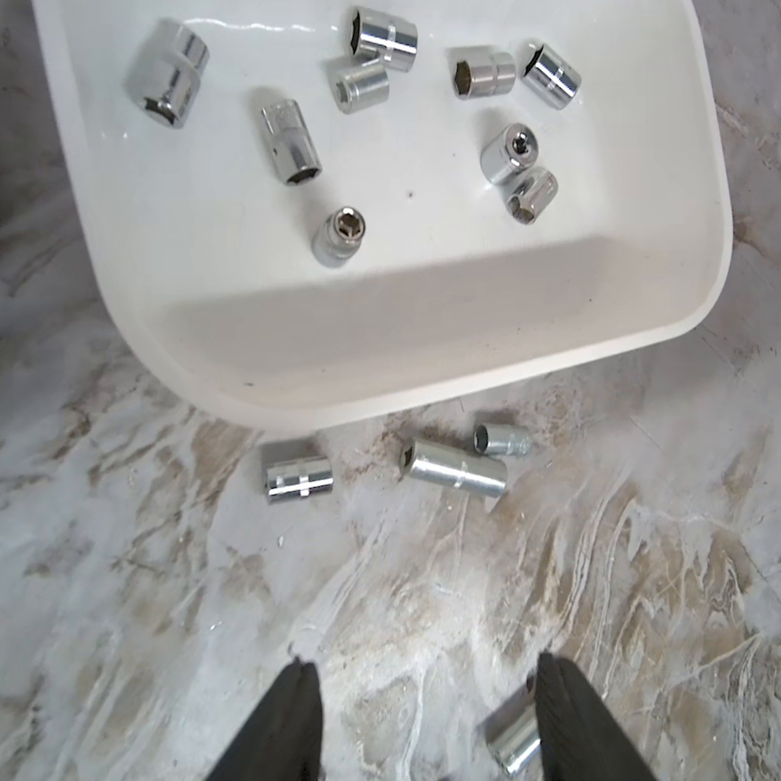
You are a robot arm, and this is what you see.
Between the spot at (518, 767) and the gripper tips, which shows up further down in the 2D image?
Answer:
In the 2D image, the spot at (518, 767) appears further down.
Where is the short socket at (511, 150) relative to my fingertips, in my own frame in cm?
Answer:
To get to the short socket at (511, 150): 4 cm right, 7 cm up and 19 cm forward.
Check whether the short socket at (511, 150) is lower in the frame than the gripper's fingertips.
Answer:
No.
